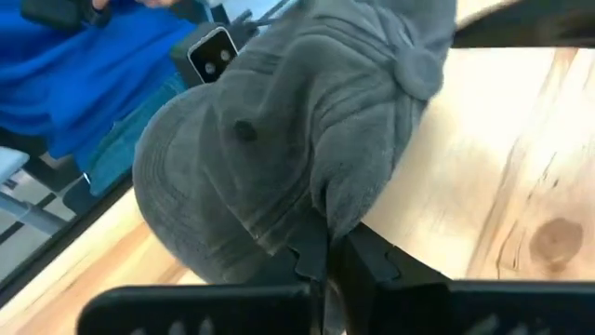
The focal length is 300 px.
Calculate the tool-frame translation, excluding approach, that aligns the gripper with the hat seen at 279,140. Round it. Reply in plain English.

Aiming the tool tip at the hat seen at 279,140 without moving forward requires 1 inch left and 1 inch up.

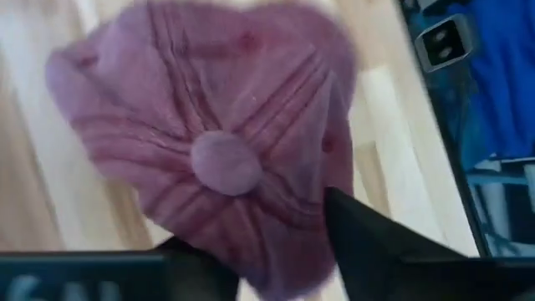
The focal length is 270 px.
Calculate the tool-frame translation, excluding approach, that aligns the gripper with the top button seen at 226,162. Round it. Reply in plain English.

Aiming the tool tip at the top button seen at 226,162 without moving forward requires 1 inch left and 1 inch up.

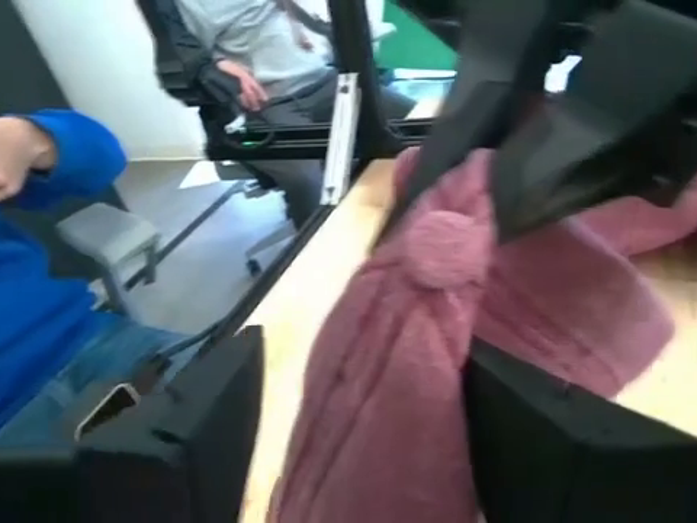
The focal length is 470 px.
Calculate the tool-frame translation, excluding approach, that aligns the gripper with the top button seen at 434,253. Round it. Reply in plain English.

Aiming the tool tip at the top button seen at 434,253 without moving forward requires 1 inch right and 1 inch up.

